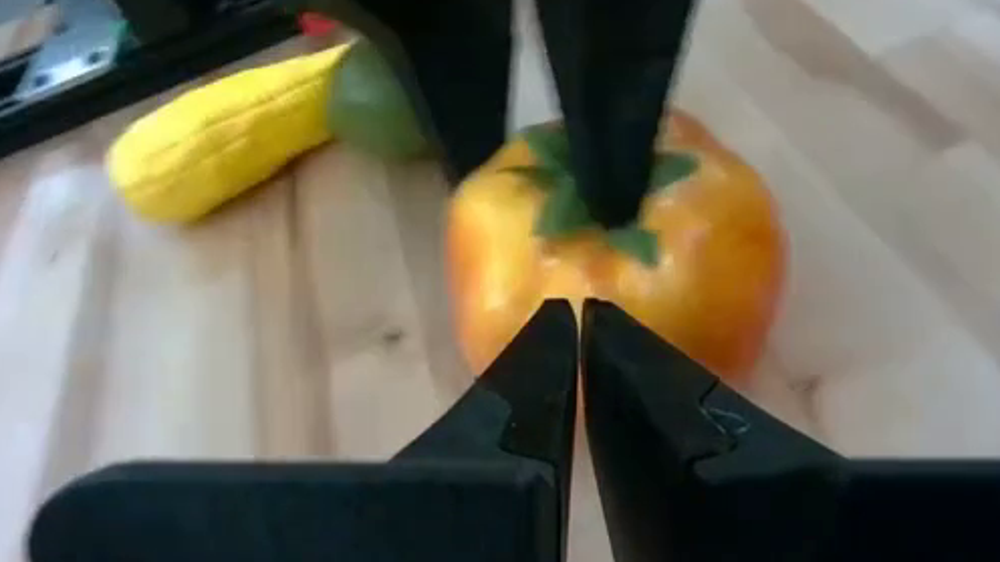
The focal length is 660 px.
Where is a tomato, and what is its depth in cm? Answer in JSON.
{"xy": [688, 268], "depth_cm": 12.6}
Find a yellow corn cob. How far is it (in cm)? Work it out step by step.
Pixel: (222, 135)
Endpoints: (212, 83), (265, 178)
Apparent size = sqrt((265 - 212)**2 + (178 - 83)**2) = 109 px
True size ~ 4.1 cm
Depth = focal length * true size / apparent size = 660 * 4.1 / 109 = 24.8 cm
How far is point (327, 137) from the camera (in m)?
0.27
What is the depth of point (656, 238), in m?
0.13
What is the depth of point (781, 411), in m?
0.16
